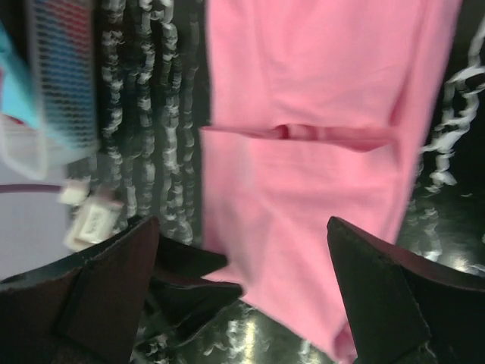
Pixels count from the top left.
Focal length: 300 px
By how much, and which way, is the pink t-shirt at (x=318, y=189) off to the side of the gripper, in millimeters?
67 mm right
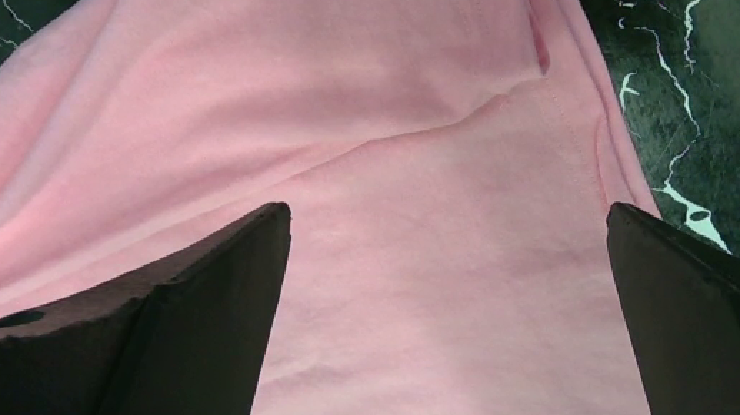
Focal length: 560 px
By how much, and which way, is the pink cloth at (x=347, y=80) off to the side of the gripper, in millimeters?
39 mm left
